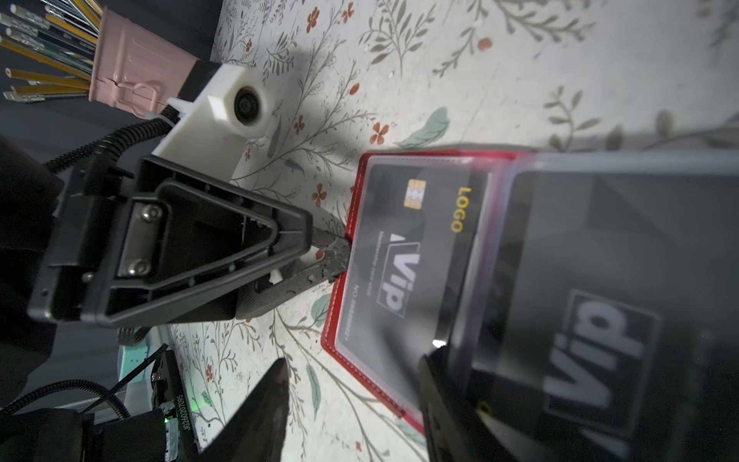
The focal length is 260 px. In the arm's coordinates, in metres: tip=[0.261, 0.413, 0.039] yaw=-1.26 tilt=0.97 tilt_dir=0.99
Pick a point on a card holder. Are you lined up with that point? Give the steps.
Card holder: at (339, 328)
Going straight down, the gripper lands at: (360, 375)
Error right in the picture ≈ -0.036 m
Error up in the picture ≈ 0.010 m
Picture right, in the arm's axes = (cos(yaw), sin(yaw)) = (cos(-1.26), sin(-1.26)) = (0.306, -0.952)
Picture up, in the arm's axes = (-sin(yaw), cos(yaw)) = (0.952, 0.306)
Move = error right × picture right + error up × picture up = -0.036 × (0.306, -0.952) + 0.010 × (0.952, 0.306) = (-0.001, 0.037) m
Target = tip + move = (0.261, 0.413) + (-0.001, 0.037) = (0.260, 0.450) m
Distance to move = √((-0.001)² + 0.037²) = 0.037 m
Lined up (within 0.02 m)? 0.037 ≥ 0.02, so no
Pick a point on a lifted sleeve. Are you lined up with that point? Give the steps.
Lifted sleeve: at (593, 262)
Going straight down, the gripper lands at: (360, 375)
Error right in the picture ≈ 0.069 m
Error up in the picture ≈ 0.035 m
Picture right, in the arm's axes = (cos(yaw), sin(yaw)) = (cos(-1.26), sin(-1.26)) = (0.306, -0.952)
Picture up, in the arm's axes = (-sin(yaw), cos(yaw)) = (0.952, 0.306)
Move = error right × picture right + error up × picture up = 0.069 × (0.306, -0.952) + 0.035 × (0.952, 0.306) = (0.054, -0.055) m
Target = tip + move = (0.261, 0.413) + (0.054, -0.055) = (0.315, 0.358) m
Distance to move = √(0.054² + (-0.055)²) = 0.077 m
Lined up (within 0.02 m)? 0.077 ≥ 0.02, so no
